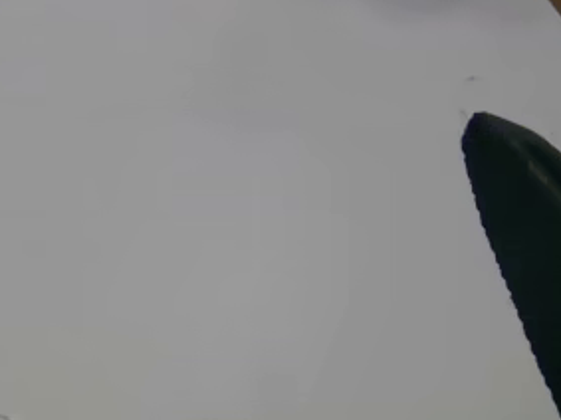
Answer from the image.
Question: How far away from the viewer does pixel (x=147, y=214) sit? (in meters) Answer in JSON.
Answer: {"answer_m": 0.293}

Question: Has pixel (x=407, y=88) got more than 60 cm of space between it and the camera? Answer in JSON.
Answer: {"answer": false}

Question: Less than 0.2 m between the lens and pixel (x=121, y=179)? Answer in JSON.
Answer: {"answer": false}

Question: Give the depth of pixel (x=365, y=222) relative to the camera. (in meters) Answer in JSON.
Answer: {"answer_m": 0.319}

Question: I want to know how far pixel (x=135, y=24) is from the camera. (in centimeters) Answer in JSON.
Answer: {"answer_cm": 39.7}

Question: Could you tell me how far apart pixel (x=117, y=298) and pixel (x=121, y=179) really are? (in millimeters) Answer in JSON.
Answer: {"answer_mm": 68}

